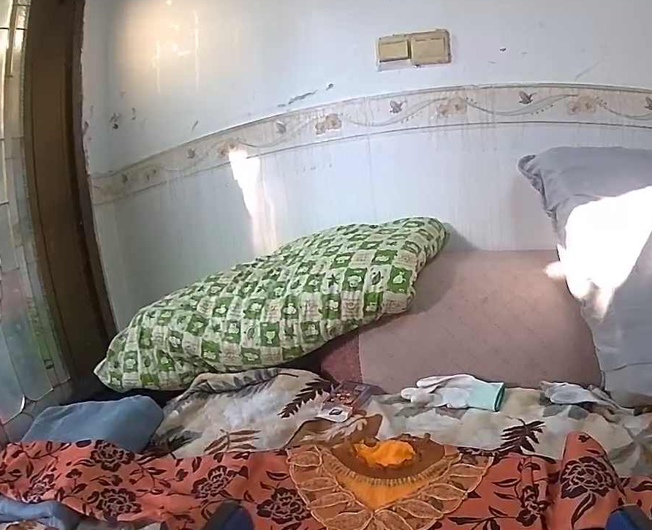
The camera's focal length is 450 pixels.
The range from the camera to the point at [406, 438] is 58.4 cm.
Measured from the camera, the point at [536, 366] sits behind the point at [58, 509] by 21.1 cm.
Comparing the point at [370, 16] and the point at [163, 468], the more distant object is the point at [370, 16].
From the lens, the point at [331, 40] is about 106.2 cm away.
